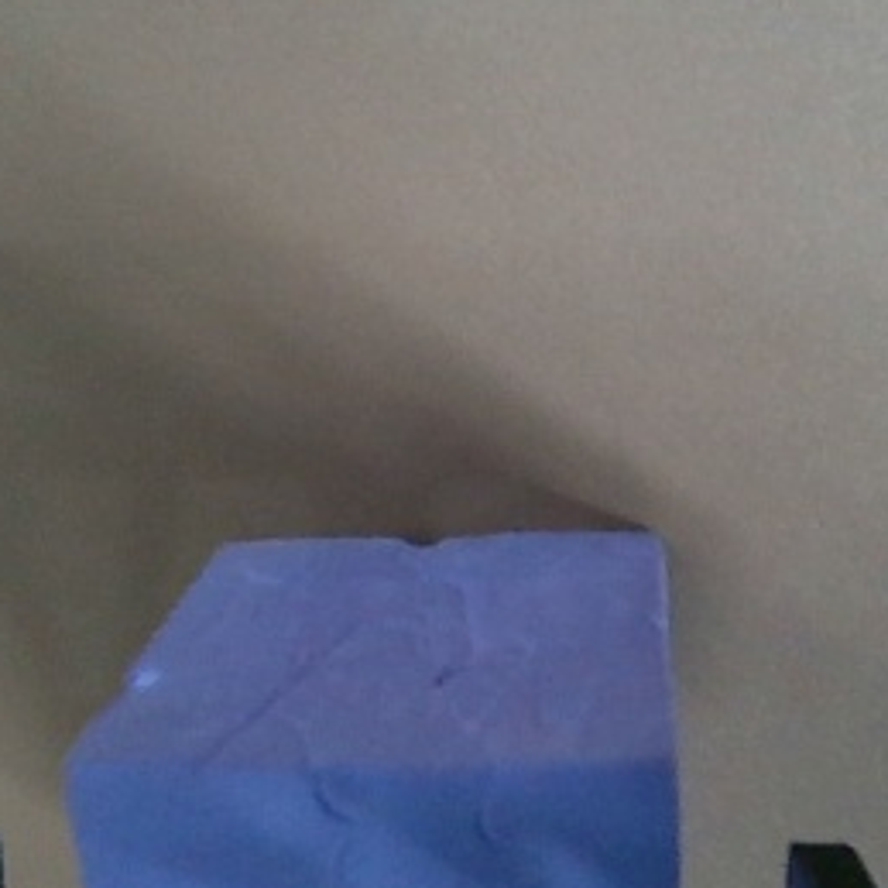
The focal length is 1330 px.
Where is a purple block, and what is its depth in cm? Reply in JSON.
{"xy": [375, 786], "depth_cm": 12.1}
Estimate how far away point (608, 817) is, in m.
0.121
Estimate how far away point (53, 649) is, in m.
0.191
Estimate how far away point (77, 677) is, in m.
0.193
